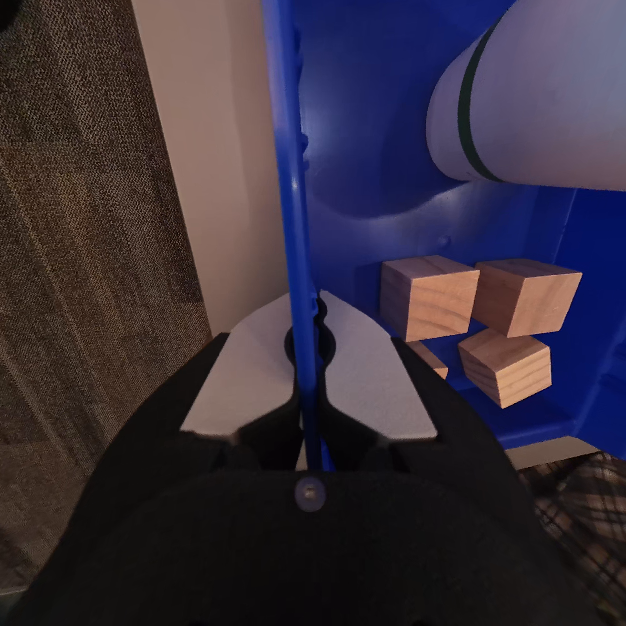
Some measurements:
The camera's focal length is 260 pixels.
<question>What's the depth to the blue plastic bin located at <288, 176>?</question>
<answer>6.2 centimeters</answer>
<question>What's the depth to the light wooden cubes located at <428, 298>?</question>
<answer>14.1 centimeters</answer>
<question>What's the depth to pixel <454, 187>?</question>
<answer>15.9 centimeters</answer>
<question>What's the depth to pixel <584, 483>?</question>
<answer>39.9 centimeters</answer>
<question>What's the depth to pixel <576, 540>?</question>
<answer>37.1 centimeters</answer>
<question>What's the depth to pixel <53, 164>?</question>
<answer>70.3 centimeters</answer>
